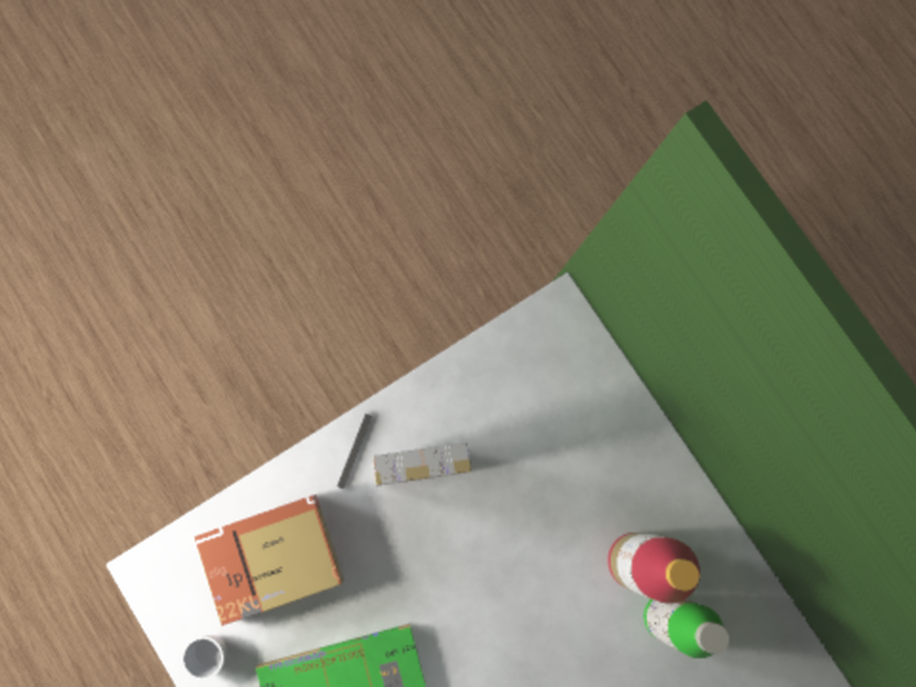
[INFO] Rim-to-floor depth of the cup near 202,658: 1.8 inches
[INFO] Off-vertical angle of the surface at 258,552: 90°
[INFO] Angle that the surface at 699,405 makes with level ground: 90°
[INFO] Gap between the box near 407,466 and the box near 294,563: 2.9 inches
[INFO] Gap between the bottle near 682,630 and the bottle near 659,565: 0.4 inches
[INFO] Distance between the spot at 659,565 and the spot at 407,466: 11.2 inches
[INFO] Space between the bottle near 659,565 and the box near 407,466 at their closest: 8.0 inches
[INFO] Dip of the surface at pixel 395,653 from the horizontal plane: 0°
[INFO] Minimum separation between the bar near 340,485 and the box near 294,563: 1.1 inches
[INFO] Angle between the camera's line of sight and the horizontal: 80°
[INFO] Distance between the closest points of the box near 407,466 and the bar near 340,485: 0.9 inches
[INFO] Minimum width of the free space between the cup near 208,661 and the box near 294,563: 0.8 inches
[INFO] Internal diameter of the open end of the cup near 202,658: 1.7 inches
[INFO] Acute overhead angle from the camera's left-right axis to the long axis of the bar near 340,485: 69°
